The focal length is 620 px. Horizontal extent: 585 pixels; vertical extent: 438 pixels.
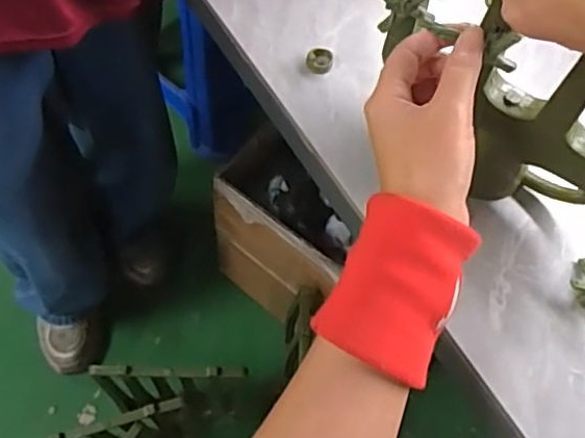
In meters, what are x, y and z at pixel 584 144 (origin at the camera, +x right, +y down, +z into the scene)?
(0.197, -0.053, 0.423)

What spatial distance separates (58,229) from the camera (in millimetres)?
775

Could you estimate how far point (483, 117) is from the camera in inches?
17.54

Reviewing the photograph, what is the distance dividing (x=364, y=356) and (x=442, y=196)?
96mm

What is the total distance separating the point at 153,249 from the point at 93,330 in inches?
7.04

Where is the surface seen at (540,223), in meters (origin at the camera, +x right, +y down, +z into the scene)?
(0.191, 0.000, 0.488)

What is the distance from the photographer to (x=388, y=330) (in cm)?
33.2

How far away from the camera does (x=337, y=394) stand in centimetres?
33.0

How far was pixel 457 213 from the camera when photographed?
0.35 m

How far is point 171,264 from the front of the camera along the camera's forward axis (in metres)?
1.21

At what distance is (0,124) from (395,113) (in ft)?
1.45

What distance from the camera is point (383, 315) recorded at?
331 millimetres

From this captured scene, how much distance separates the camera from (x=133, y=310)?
3.836 ft

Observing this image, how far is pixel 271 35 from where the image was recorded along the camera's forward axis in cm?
55.7

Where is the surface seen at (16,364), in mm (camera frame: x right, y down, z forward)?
(-490, 250, 1119)
